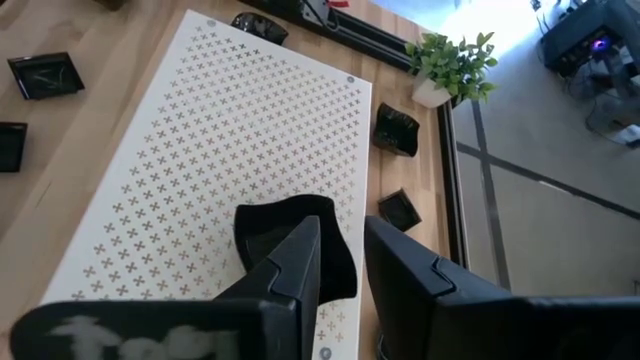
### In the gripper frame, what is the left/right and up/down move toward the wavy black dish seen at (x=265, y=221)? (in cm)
5.3 left, then 6.6 down

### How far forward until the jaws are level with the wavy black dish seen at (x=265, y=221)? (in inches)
5.2

